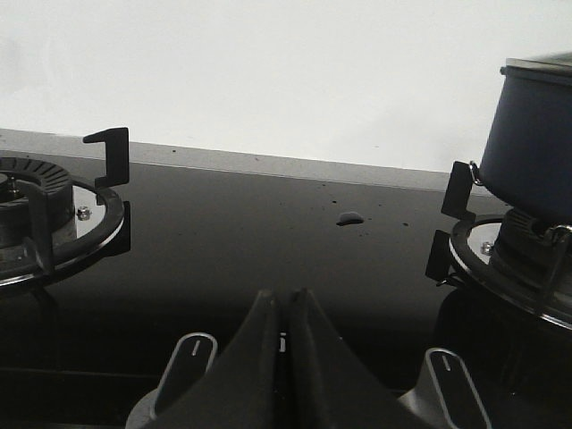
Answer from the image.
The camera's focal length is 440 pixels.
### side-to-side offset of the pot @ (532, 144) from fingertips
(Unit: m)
0.156 metres to the right

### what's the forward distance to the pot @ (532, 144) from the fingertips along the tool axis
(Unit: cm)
~17.2 centimetres

